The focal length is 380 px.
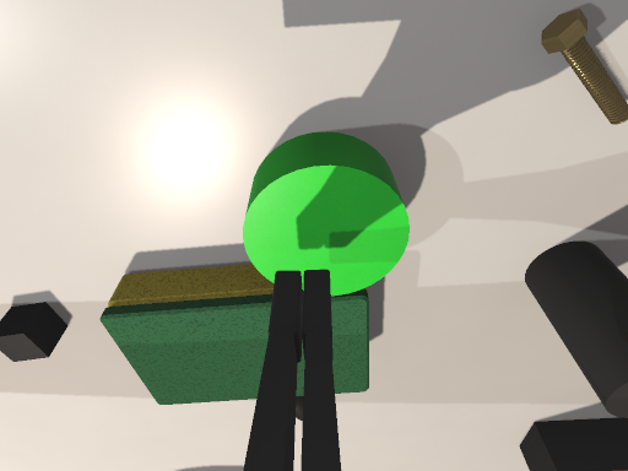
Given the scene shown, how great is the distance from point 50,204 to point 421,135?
0.434 ft

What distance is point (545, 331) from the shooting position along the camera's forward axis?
18.7 centimetres

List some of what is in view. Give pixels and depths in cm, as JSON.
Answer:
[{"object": "bolt", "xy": [585, 63], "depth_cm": 10.2}, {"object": "sponge", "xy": [220, 334], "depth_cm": 14.5}, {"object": "cylinder", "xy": [326, 211], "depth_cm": 11.2}, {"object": "cube", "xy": [31, 331], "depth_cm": 15.8}]

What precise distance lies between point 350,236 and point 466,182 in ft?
0.16

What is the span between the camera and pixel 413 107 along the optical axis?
116 mm

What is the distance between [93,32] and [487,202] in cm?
13.6

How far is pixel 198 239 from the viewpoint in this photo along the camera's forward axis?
0.483ft

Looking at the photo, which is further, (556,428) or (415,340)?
(556,428)

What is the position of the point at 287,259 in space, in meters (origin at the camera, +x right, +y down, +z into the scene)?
(-0.009, 0.008, 0.124)

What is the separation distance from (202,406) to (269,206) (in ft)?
0.56

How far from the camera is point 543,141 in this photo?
4.89 inches

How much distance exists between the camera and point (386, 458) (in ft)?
0.91

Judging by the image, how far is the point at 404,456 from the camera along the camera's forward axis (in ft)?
0.91

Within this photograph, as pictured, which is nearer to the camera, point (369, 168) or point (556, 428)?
point (369, 168)

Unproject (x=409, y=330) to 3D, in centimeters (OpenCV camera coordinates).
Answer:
(4.7, 4.7, 18.5)

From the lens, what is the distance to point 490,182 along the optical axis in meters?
0.13

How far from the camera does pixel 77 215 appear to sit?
139mm

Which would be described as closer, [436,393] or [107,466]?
[436,393]
